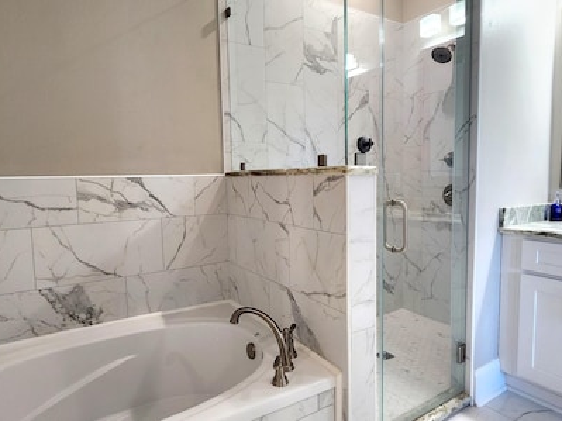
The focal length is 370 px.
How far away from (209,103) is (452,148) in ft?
4.24

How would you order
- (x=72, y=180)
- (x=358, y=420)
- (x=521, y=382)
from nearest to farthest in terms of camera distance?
1. (x=358, y=420)
2. (x=72, y=180)
3. (x=521, y=382)

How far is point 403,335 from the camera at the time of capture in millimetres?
2175

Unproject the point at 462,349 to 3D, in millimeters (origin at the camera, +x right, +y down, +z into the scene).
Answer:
(953, 730, 1936)

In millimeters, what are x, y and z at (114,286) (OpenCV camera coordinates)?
(-786, 359, 1769)

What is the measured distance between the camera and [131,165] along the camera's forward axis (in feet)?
5.81

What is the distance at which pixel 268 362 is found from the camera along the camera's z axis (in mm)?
1394

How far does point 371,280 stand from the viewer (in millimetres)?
1323

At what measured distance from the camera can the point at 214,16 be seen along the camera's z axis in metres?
1.94

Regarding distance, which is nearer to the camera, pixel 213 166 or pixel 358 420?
pixel 358 420

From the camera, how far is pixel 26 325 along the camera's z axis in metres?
1.60

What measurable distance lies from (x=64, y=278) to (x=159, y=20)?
128 centimetres

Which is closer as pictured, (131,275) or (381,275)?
(381,275)

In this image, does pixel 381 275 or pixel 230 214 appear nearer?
pixel 381 275

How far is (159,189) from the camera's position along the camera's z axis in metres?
1.83

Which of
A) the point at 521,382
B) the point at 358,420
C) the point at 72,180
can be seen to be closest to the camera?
the point at 358,420

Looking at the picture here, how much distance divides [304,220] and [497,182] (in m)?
1.17

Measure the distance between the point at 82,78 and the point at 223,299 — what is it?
1278 mm

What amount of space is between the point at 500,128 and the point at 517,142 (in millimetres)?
182

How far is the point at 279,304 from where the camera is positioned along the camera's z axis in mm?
1645

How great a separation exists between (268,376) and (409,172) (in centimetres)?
147

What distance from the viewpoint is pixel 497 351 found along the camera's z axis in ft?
6.61

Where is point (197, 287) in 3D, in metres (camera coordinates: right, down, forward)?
(-0.44, 0.41, 1.99)
